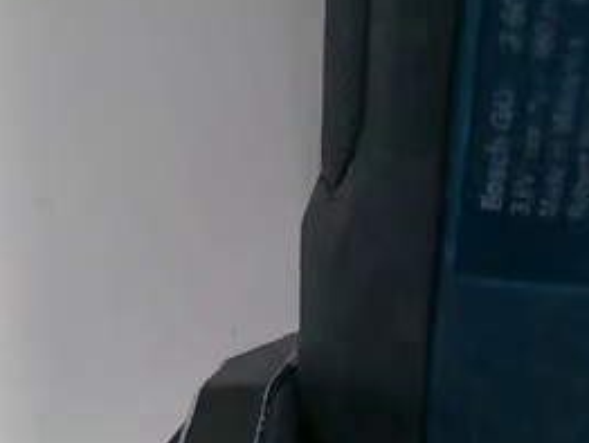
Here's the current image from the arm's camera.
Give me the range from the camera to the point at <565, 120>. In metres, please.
0.06 m
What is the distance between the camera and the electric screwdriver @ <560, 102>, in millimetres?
59 mm
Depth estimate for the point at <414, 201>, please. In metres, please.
0.06 m
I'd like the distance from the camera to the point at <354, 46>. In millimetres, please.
67 mm
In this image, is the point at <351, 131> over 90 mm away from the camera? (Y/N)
N
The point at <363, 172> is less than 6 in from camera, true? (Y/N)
Y
